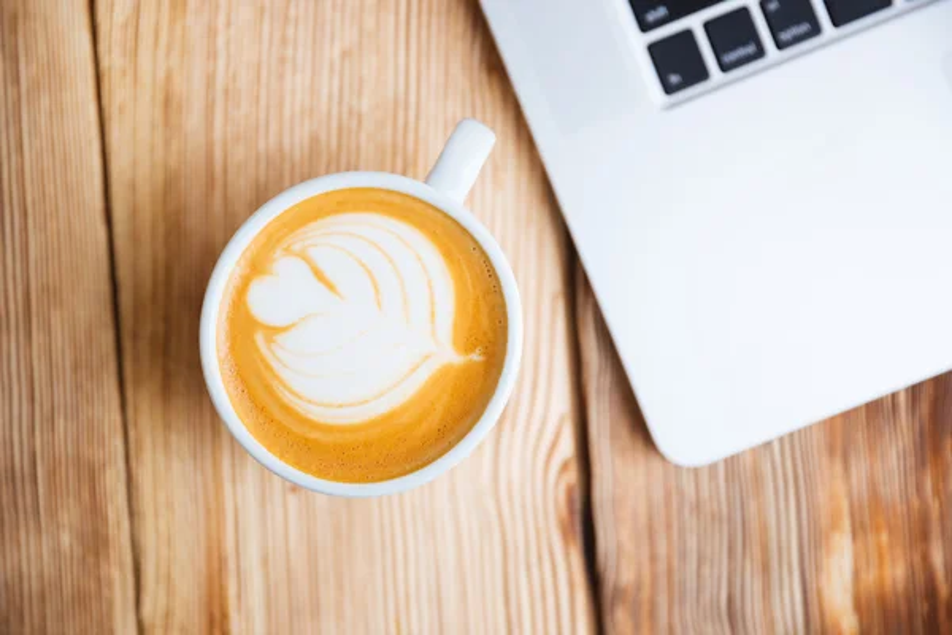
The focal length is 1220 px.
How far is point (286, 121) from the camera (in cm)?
39.1
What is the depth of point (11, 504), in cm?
39.4
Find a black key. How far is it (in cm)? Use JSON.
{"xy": [733, 38], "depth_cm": 36.3}
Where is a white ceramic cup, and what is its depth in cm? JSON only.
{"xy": [451, 205], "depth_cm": 35.2}
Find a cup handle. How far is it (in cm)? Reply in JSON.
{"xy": [462, 159], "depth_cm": 35.2}
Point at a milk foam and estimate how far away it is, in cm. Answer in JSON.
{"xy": [354, 316], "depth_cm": 37.0}
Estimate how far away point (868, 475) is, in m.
0.409
